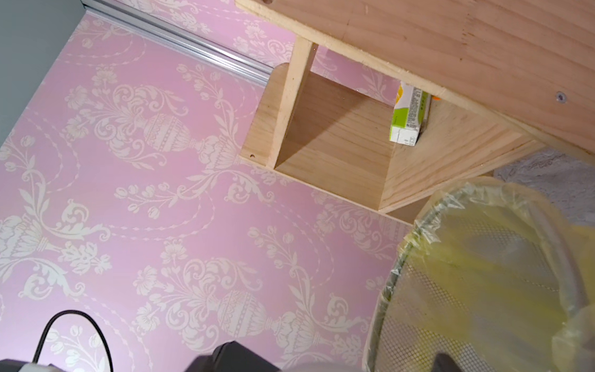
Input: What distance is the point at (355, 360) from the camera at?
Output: approximately 74.9 cm
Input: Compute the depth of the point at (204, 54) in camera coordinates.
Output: approximately 83.3 cm
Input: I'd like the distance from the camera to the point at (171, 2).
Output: approximately 75.5 cm
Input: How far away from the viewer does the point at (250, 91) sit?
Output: approximately 85.0 cm
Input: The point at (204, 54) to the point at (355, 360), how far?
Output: approximately 71.4 cm
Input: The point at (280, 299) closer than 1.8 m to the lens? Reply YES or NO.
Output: YES
